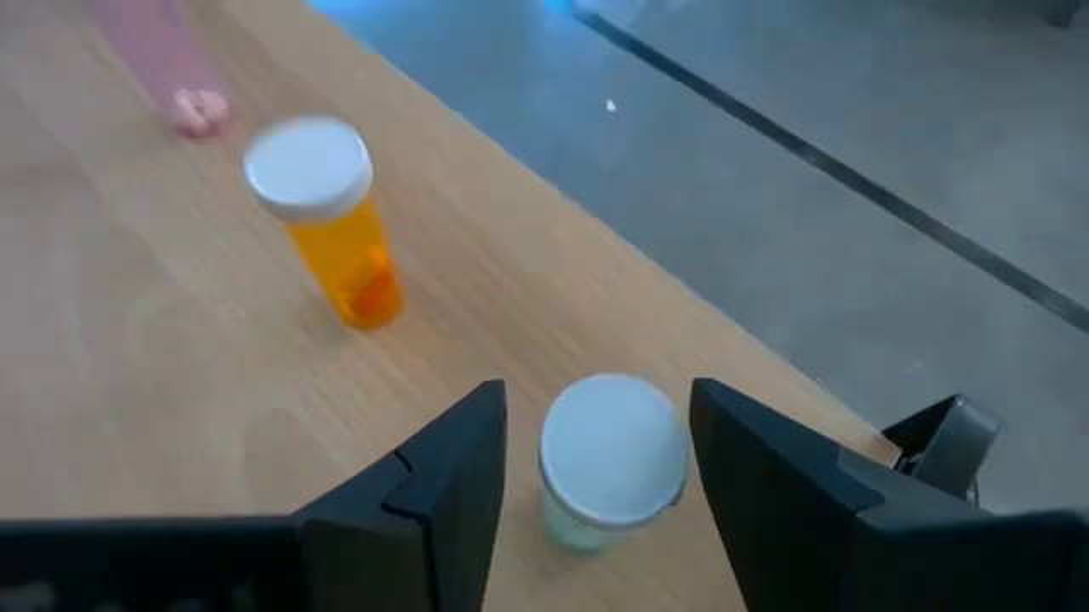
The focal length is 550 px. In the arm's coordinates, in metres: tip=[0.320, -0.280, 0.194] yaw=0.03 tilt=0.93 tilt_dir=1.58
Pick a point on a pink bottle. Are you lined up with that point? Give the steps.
Pink bottle: at (162, 50)
Going straight down, the gripper lands at: (609, 400)
Gap right in the picture ≈ -0.177 m
Gap up in the picture ≈ 0.172 m
Picture right, in the arm's axes = (cos(yaw), sin(yaw)) = (cos(0.03), sin(0.03)) = (1.000, 0.030)
Picture up, in the arm's axes = (-sin(yaw), cos(yaw)) = (-0.030, 1.000)
Move = gap right × picture right + gap up × picture up = -0.177 × (1.000, 0.030) + 0.172 × (-0.030, 1.000) = (-0.182, 0.167) m
Goal = tip + move = (0.320, -0.280) + (-0.182, 0.167) = (0.138, -0.113) m
Length of the move = √((-0.182)² + 0.167²) = 0.247 m
Lined up (within 0.02 m)? 0.247 ≥ 0.02, so no
